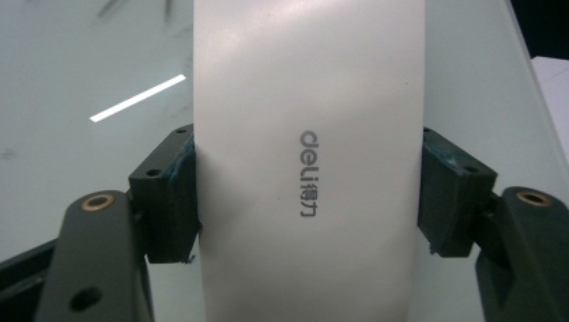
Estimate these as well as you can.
Between the spot at (83,223) and the spot at (247,44), which is further from where the shot was taken?
the spot at (247,44)

Between the spot at (180,227) and the spot at (519,299), which is further from where the shot was taken?
the spot at (180,227)

camera to the spot at (244,237) distance pls
roughly 9.6 cm

What's the distance from my viewpoint to the spot at (432,192)?
roughly 8.7 cm

Tell me if the spot at (365,129) is beyond 5 cm from the camera. Yes or no?
yes

